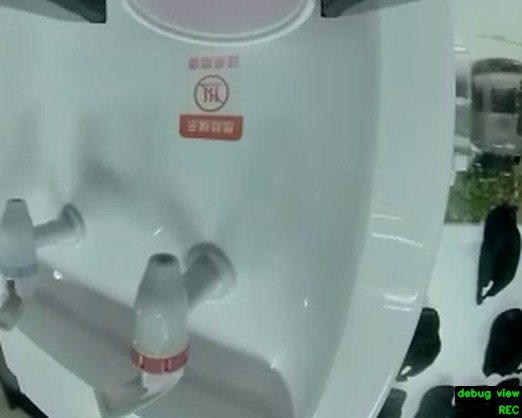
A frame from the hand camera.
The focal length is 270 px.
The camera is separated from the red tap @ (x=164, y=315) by 10 cm.
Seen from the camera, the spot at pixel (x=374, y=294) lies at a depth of 10 cm.
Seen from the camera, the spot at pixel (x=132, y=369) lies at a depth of 16 cm.
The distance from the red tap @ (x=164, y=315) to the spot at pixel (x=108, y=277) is 10 cm.
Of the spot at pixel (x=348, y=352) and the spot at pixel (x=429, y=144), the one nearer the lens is the spot at pixel (x=429, y=144).
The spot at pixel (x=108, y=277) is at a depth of 17 cm.
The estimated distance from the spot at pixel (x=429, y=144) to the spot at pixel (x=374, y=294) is 5 cm.
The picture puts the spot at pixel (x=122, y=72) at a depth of 13 cm.
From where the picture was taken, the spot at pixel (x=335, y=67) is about 10 cm away.
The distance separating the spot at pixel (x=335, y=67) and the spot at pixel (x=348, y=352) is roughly 11 cm.
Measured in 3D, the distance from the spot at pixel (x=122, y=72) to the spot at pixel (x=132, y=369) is 19 cm.
